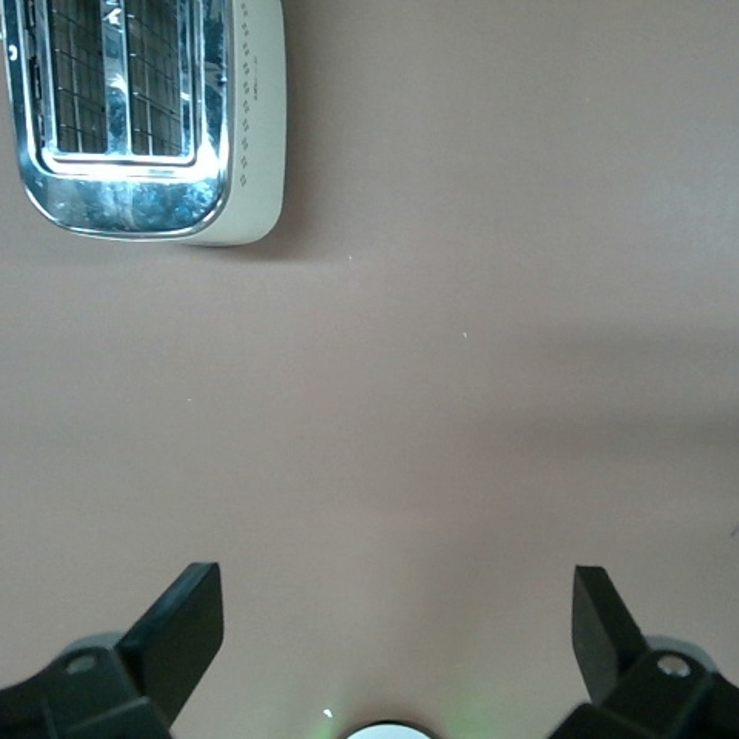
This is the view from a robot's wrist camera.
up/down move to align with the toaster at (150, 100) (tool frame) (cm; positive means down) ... -24
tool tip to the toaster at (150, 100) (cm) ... 42
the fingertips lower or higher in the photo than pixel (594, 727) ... higher
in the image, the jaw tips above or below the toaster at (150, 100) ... below
